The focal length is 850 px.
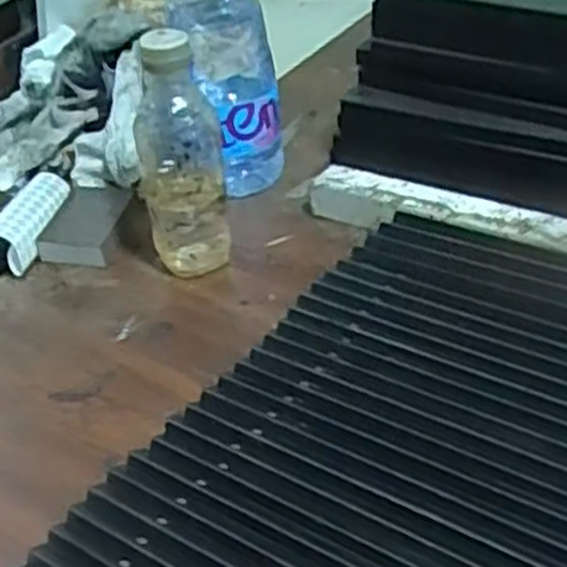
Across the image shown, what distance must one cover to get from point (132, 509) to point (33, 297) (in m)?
0.32

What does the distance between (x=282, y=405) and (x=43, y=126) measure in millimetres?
502

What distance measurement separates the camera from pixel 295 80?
1.07m

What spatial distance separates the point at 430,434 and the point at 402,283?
162 millimetres

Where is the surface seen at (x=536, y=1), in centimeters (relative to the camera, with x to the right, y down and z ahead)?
(18.5, -20.5, 64.0)

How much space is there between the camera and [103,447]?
2.055 feet

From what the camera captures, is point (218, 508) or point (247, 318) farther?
point (247, 318)

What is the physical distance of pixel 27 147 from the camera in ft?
2.92

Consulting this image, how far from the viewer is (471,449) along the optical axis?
540 mm

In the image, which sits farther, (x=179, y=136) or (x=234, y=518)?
(x=179, y=136)

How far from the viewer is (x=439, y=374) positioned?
1.941 feet

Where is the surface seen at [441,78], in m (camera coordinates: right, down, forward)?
(0.133, -0.171, 0.729)

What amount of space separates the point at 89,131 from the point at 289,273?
0.937 feet

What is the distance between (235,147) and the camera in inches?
32.89

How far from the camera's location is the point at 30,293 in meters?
0.79

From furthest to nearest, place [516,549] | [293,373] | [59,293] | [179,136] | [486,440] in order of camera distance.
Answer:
[59,293], [179,136], [293,373], [486,440], [516,549]

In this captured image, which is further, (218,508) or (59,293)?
(59,293)

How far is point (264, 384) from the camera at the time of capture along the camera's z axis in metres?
0.60

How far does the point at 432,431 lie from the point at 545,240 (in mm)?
239

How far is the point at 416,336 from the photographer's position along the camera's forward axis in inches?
24.75

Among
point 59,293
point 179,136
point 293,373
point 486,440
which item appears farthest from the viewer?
point 59,293

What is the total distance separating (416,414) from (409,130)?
29.4 centimetres

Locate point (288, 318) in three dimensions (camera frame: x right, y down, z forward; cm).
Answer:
(0.4, 2.7, 65.3)
